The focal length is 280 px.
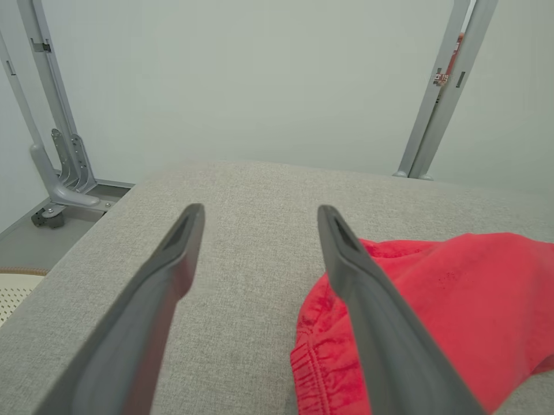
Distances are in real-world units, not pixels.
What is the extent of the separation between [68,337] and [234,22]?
0.674 metres

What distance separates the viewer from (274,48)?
647 millimetres

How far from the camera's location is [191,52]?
0.667 meters

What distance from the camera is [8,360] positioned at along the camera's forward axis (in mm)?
206

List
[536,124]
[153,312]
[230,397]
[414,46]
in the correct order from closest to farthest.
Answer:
[153,312]
[230,397]
[414,46]
[536,124]

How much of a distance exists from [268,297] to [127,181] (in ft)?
2.744

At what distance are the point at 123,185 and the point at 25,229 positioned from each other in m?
0.321

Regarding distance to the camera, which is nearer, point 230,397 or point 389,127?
point 230,397

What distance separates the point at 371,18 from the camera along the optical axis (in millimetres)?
598

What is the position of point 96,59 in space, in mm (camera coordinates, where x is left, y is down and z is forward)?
(484, -398, 693)

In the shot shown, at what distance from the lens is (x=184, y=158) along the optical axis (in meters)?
0.831

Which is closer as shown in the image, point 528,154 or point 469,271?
point 469,271

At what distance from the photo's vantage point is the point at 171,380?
203 millimetres

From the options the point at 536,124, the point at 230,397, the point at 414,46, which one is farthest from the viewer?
the point at 536,124

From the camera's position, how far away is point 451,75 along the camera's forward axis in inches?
25.62

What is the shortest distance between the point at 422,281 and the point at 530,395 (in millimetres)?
127

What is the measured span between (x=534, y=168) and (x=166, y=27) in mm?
984

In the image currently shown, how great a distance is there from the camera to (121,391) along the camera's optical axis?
5.3cm

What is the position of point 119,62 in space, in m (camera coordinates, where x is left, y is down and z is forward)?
(0.417, -0.386, 0.693)

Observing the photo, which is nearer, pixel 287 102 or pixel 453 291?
pixel 453 291

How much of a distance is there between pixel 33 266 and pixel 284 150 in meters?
0.756

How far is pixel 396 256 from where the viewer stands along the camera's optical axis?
0.242 m

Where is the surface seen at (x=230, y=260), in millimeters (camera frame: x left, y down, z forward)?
(49, 55, 292)
